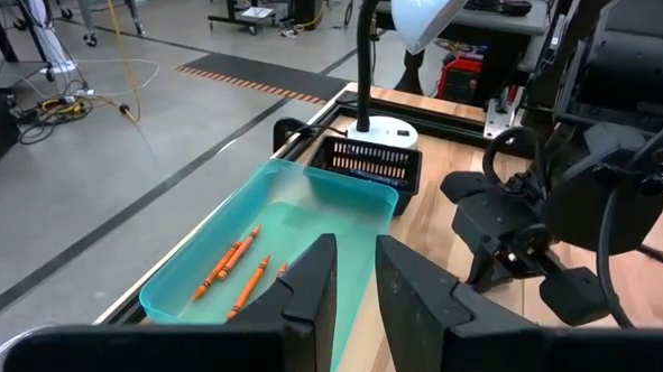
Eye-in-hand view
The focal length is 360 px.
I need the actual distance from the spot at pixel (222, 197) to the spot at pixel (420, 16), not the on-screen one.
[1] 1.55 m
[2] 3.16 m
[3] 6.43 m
[1] 1.55 m

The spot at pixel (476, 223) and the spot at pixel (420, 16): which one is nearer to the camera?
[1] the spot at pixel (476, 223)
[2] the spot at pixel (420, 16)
[1] the spot at pixel (476, 223)

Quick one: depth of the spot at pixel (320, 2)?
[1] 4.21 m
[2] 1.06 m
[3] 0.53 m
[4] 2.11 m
[1] 4.21 m

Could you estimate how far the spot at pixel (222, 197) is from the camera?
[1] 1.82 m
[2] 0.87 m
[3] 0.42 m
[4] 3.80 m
[1] 1.82 m

